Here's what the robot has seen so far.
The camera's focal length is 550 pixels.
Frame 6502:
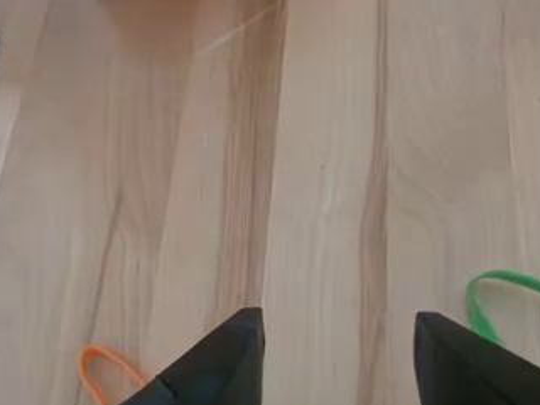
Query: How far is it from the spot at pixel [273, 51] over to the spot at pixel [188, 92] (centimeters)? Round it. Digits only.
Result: 4
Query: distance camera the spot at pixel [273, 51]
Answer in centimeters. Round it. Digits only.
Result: 26
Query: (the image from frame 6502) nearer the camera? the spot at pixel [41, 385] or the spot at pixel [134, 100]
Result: spot at pixel [41, 385]
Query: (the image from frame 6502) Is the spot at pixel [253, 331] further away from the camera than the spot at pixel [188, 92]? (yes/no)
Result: no
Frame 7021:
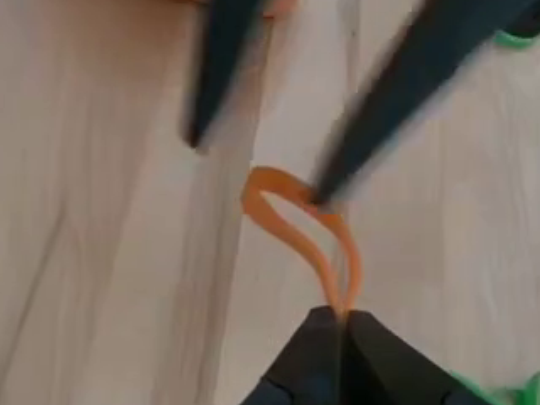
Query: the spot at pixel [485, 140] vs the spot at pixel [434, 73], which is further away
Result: spot at pixel [485, 140]
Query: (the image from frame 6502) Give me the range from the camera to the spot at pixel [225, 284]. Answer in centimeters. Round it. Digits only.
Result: 22
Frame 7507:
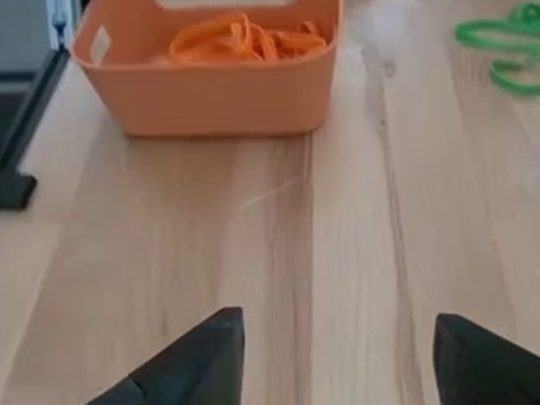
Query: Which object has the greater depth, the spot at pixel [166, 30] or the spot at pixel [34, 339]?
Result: spot at pixel [166, 30]
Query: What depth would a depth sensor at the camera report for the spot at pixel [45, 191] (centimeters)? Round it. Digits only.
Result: 33
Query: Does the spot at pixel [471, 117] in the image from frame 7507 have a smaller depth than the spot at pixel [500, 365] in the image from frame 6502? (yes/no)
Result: no
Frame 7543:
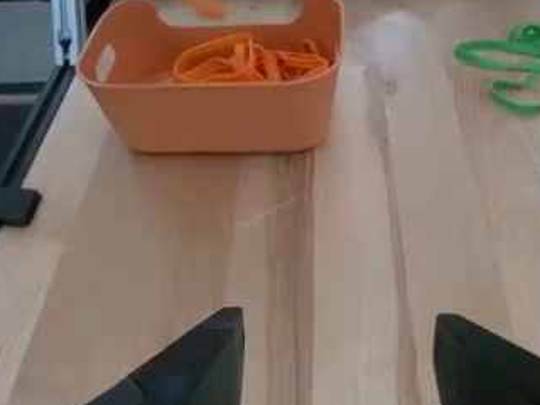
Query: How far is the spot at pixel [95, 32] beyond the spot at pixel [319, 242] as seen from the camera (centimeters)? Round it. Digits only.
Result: 5
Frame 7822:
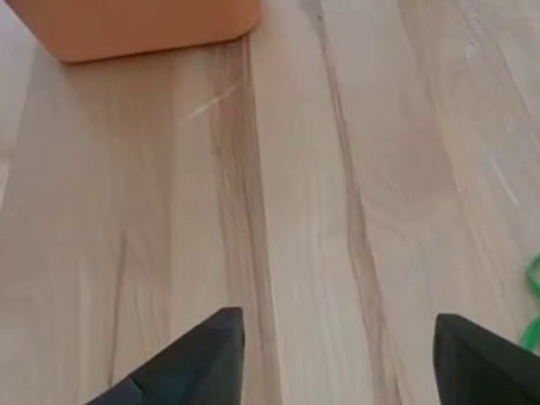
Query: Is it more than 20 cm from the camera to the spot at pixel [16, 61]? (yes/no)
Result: yes
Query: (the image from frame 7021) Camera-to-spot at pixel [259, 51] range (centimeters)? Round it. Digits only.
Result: 28
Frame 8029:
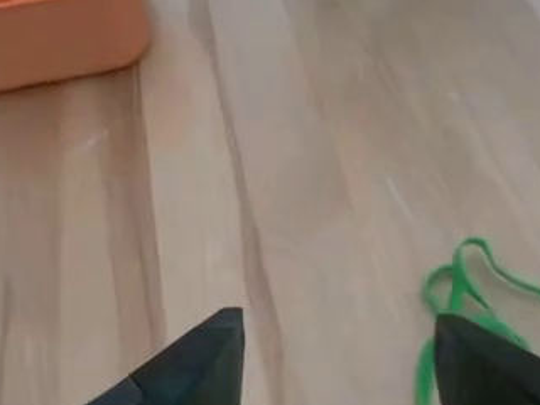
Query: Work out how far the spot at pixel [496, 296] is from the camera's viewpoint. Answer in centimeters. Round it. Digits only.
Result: 22
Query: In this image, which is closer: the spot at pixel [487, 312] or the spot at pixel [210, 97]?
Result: spot at pixel [487, 312]
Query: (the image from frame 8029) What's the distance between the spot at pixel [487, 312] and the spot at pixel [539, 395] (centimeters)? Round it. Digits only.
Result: 16
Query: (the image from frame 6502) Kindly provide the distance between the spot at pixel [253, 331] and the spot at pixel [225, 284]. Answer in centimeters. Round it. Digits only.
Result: 12
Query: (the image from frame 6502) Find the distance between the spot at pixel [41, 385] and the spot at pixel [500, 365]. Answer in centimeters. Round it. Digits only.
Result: 20
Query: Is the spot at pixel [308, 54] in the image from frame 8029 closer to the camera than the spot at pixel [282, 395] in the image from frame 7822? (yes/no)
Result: no
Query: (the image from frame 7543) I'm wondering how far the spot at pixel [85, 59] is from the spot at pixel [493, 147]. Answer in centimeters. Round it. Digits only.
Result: 25
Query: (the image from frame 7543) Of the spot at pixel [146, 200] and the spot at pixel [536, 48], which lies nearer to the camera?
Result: spot at pixel [146, 200]
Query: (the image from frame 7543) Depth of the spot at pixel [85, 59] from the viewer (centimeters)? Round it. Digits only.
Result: 33
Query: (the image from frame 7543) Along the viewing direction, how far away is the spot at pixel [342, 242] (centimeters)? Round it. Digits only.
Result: 29
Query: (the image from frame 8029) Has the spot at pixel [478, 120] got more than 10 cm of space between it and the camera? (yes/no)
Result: yes
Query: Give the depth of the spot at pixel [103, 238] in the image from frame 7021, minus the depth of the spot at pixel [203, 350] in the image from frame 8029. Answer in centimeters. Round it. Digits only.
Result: 13
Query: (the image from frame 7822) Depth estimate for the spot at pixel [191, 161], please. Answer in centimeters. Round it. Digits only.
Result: 29
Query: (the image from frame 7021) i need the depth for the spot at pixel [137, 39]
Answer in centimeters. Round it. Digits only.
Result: 27
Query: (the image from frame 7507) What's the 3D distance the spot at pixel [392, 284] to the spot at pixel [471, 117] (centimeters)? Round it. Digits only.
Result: 14
